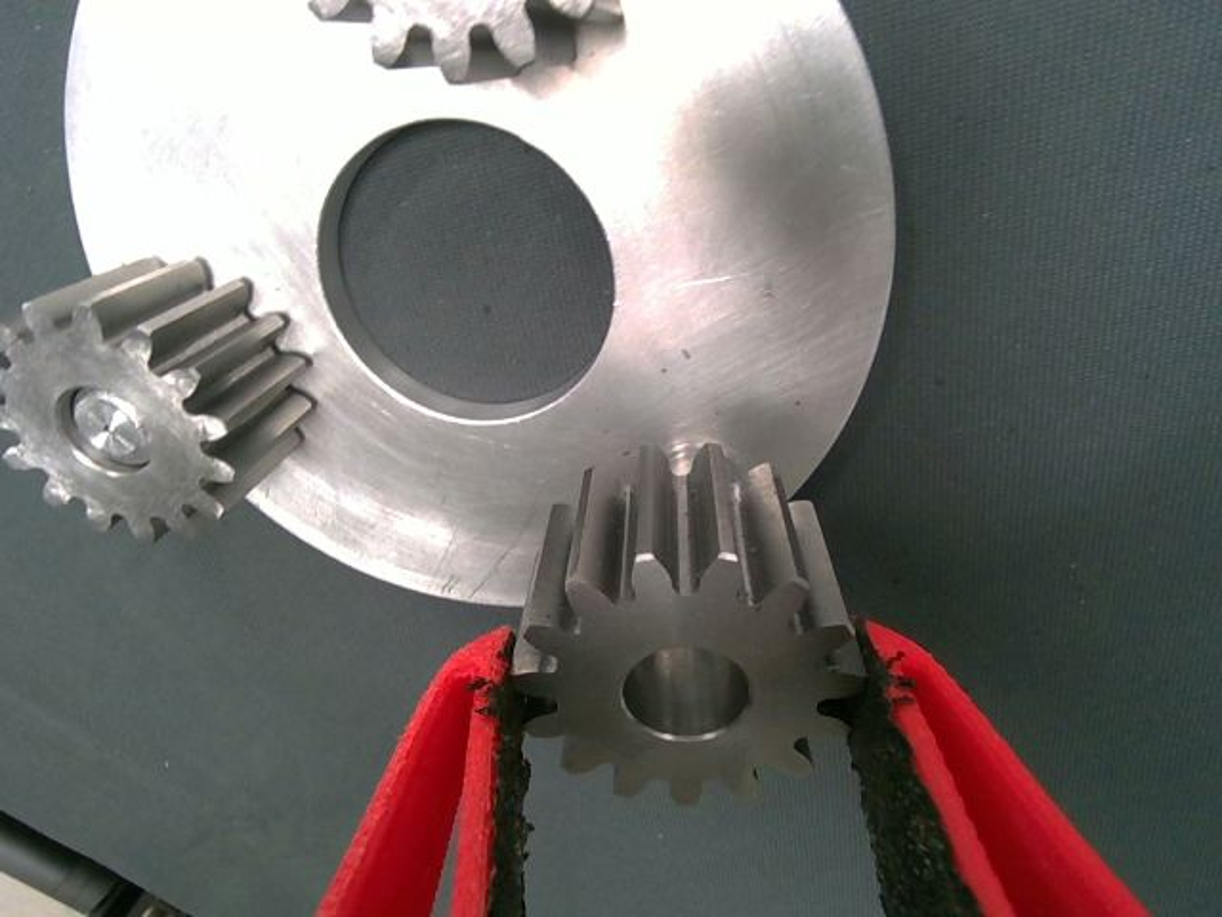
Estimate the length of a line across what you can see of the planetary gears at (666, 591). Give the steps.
Actual size ~ 4.7 cm
Endpoints: (627, 458), (724, 784)
Size in the image = sqrt((724 - 627)**2 + (784 - 458)**2) = 340 px
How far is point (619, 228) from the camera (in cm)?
11.4
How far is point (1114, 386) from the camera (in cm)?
12.4
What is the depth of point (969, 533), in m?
0.141
